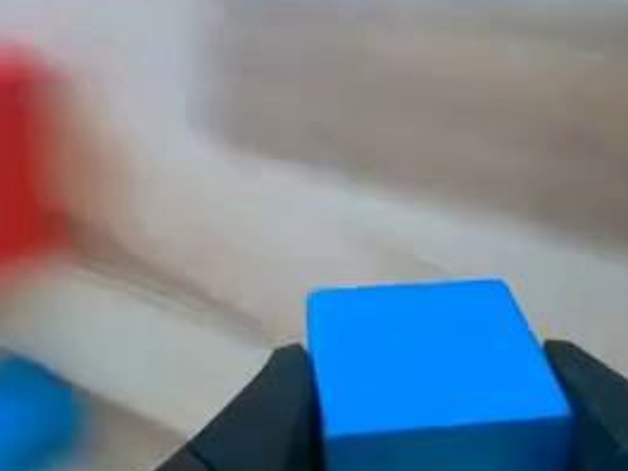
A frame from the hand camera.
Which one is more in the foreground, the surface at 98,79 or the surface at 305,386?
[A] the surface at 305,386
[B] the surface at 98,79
A
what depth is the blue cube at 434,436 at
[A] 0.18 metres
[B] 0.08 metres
B
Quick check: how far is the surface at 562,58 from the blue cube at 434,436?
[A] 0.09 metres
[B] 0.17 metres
A
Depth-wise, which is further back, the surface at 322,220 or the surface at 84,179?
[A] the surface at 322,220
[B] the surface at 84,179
B
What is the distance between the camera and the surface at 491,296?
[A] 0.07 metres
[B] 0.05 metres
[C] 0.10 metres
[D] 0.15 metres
C
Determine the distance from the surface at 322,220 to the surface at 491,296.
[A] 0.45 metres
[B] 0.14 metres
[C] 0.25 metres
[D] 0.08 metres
D
